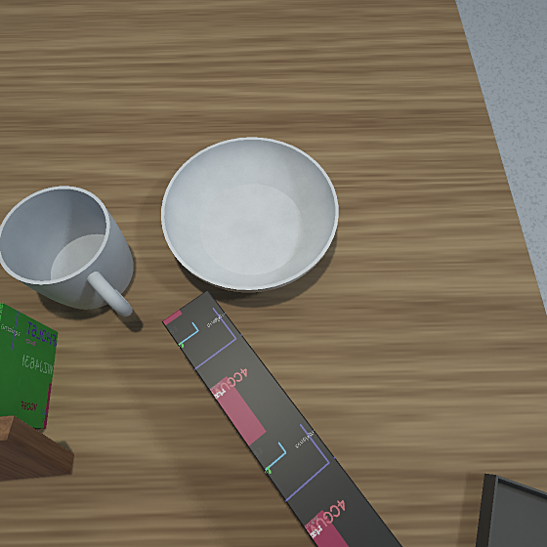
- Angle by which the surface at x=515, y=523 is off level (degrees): 0
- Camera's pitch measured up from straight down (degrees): 23
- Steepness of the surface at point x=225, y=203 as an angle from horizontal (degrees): 0
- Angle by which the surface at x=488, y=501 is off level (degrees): 88
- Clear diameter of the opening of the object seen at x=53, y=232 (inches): 3.0
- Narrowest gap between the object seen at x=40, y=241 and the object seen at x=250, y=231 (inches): 1.2
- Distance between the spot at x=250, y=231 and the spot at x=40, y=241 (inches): 6.9
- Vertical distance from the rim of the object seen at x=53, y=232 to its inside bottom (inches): 2.5
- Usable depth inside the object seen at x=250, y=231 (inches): 1.3
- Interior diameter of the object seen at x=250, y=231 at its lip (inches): 5.6
